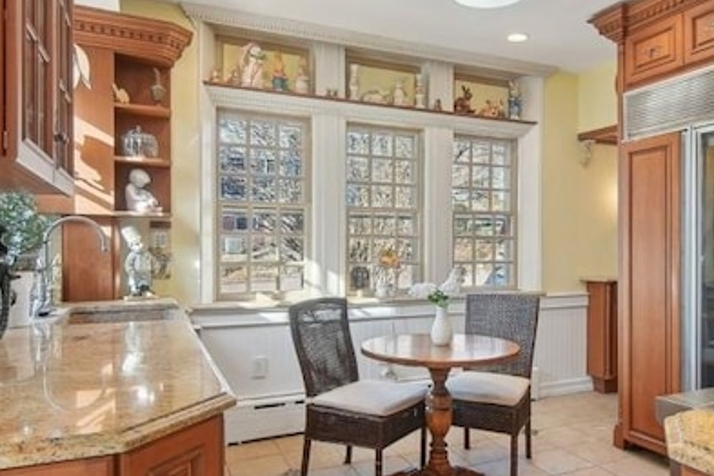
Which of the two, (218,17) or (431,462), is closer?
(431,462)

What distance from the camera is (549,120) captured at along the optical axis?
15.8 ft

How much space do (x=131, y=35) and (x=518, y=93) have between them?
290 cm

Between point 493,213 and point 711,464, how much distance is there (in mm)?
4145

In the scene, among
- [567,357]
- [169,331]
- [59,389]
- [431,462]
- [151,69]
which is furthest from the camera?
[567,357]

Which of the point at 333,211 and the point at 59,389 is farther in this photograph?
the point at 333,211

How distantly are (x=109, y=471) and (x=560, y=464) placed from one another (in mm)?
2803

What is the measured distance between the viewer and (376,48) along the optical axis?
4.33 metres

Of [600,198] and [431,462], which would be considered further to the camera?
[600,198]

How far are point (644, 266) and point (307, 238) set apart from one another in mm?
2281

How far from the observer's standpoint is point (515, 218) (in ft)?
16.2

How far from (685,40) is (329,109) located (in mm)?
2321

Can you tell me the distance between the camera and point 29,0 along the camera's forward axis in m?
1.57

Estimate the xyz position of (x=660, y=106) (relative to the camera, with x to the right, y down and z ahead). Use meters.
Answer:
(1.70, -0.74, 3.15)

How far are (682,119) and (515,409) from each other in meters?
1.78

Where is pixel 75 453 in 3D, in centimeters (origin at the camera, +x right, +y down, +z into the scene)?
(-47, 37, 110)

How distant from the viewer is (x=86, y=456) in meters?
1.10

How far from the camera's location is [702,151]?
292 centimetres

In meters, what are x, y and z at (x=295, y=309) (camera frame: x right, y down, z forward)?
(-0.31, 0.37, 3.18)

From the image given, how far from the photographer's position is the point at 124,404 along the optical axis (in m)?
1.32

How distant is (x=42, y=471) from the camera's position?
3.59 feet

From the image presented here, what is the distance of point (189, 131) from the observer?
397cm

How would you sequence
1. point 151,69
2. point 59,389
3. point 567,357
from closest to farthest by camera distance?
point 59,389 < point 151,69 < point 567,357
